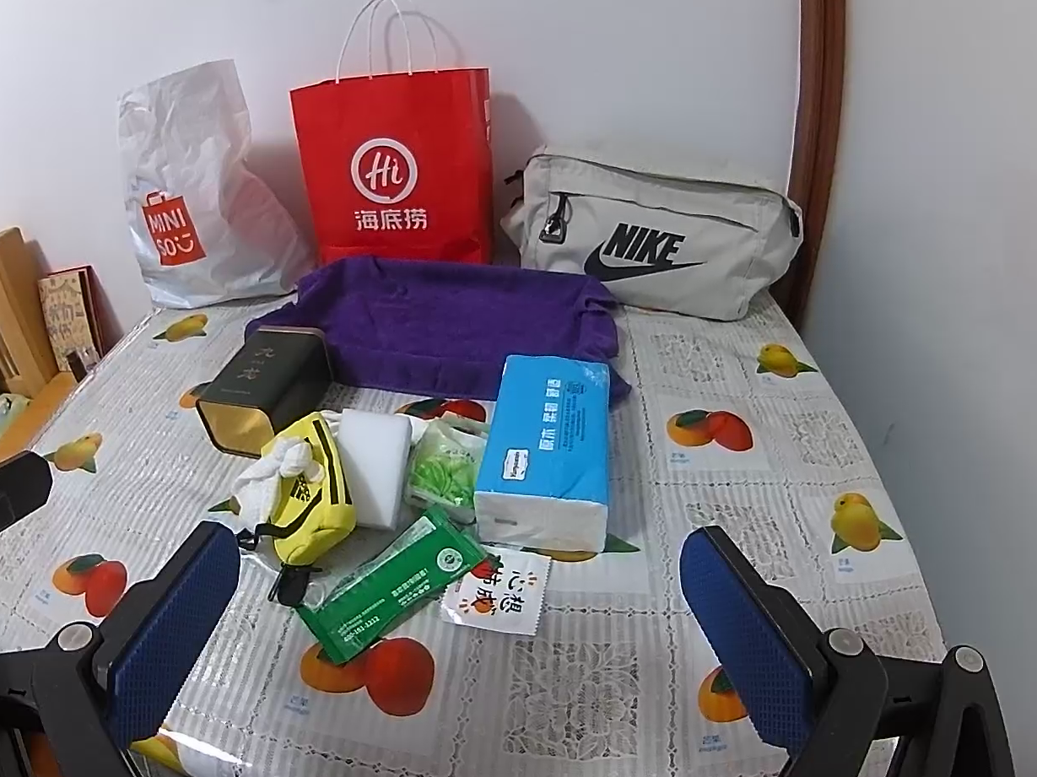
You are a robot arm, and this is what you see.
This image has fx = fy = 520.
open gripper how much for the blue tissue pack @ <541, 491> (mm)? -> 84 millimeters
Can I get the width of the white foam block (mm)? -> 44 millimeters
For this image, determine the depth of the white foam block. (in mm) -> 359 millimeters
What's the depth of the yellow pouch in this frame (mm)? -> 315 millimeters
What depth does the camera see the purple fabric tray at (mm)? -> 586 millimeters
How far off is the blue tissue pack @ <541, 491> from whoever took this picture (mm)? -> 321 millimeters
